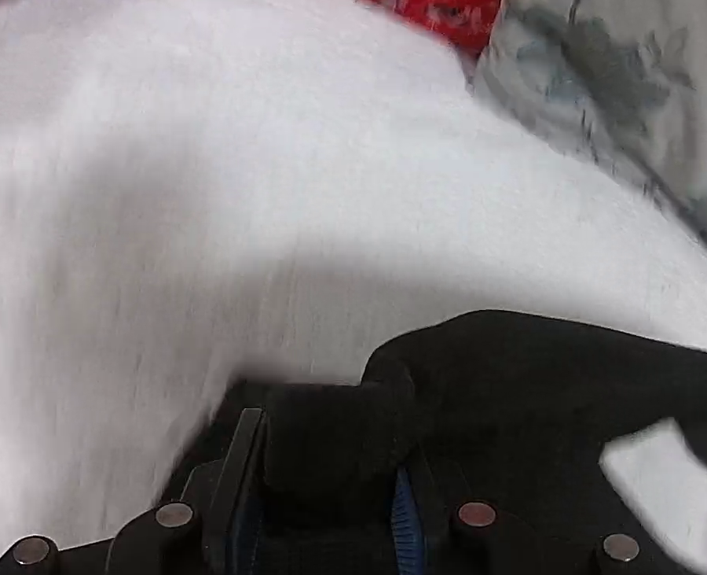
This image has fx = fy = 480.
Let me know how far beyond point [368, 436] point [628, 186] sits along the viewing direction. 12.8 in
Tell me the distance between point [187, 229] and point [143, 530]. 7.6 in
How far off is point [368, 436] from point [331, 437]? 0.4 in
What's the z-distance of point [331, 437] from the camera? 4.5 in
Would you say point [652, 129] lies more than 25 in from where the camera is? no
In this picture, how far from the camera is point [692, 300]? 15.4 in
